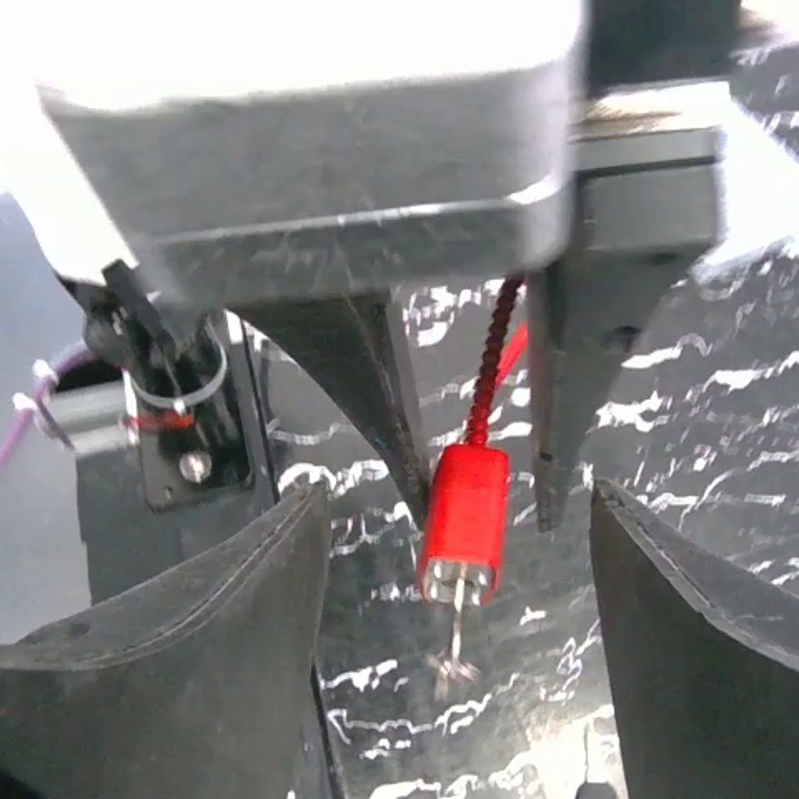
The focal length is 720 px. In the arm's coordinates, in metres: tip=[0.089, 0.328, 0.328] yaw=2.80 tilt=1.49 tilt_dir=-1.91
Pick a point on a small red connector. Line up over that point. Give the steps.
Small red connector: at (465, 531)
Spot straight below the gripper: (430, 756)
Offset right in the image ~ 0.008 m
Offset up in the image ~ 0.001 m
Image right, in the arm's axes = (cos(yaw), sin(yaw)) = (cos(2.80), sin(2.80)) = (-0.942, 0.335)
Image up, in the arm's axes = (-sin(yaw), cos(yaw)) = (-0.335, -0.942)
Move = offset right * image right + offset up * image up = 0.008 * (-0.942, 0.335) + 0.001 * (-0.335, -0.942) = (-0.008, 0.002) m
Target = tip + move = (0.089, 0.328) + (-0.008, 0.002) = (0.081, 0.330) m
Length of the move = sqrt((-0.008)**2 + 0.002**2) = 0.008 m
Already lined up (within 0.02 m)? 0.008 < 0.02, so yes
